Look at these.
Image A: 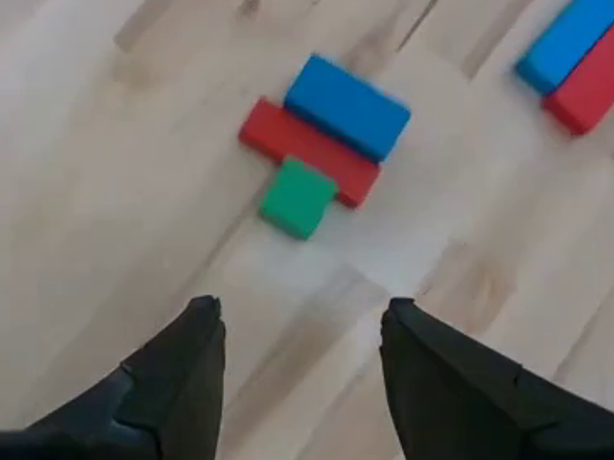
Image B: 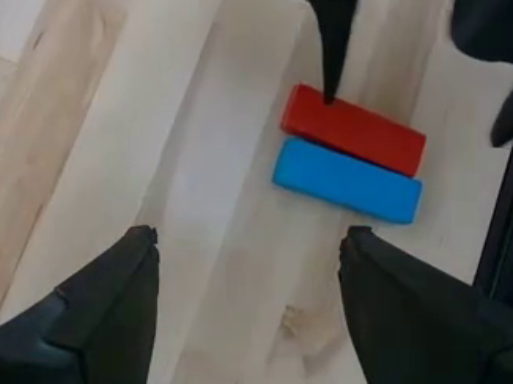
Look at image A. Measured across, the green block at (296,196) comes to 3.0 cm.
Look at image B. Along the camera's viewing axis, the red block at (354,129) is 27.0 cm out.
